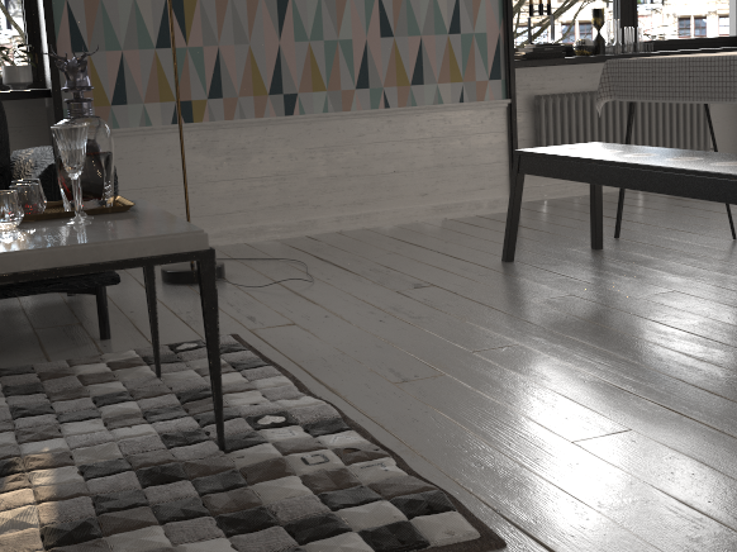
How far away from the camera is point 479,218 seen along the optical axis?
5792 mm

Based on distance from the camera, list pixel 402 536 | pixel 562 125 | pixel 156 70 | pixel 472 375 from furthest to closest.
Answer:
pixel 562 125, pixel 156 70, pixel 472 375, pixel 402 536

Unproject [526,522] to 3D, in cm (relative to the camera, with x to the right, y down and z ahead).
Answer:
(29, 45, 204)

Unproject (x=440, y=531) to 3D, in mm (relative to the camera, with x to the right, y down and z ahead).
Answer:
(126, 447, 1975)

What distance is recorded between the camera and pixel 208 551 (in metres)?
1.95

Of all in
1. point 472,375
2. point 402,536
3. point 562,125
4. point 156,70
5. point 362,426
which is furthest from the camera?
point 562,125

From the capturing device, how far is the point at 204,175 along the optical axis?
5344 mm

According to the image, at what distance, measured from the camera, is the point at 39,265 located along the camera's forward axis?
2.26 meters

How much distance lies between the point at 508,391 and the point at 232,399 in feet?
2.28

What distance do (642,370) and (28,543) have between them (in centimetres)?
162

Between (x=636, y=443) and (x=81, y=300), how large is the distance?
8.25 ft

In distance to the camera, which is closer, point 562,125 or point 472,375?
point 472,375

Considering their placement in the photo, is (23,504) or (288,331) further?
(288,331)

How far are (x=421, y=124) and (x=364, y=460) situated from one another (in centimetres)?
359

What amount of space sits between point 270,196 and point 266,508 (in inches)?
137

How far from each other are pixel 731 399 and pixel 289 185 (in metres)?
3.20

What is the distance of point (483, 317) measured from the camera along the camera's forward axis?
143 inches

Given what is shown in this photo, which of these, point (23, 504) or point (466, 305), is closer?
point (23, 504)

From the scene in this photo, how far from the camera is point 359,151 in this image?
18.4ft

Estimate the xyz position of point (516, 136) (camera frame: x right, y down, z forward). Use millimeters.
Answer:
(781, -741, 5898)

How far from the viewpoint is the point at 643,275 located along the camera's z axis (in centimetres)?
413

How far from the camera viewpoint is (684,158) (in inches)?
146

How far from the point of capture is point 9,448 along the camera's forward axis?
256cm
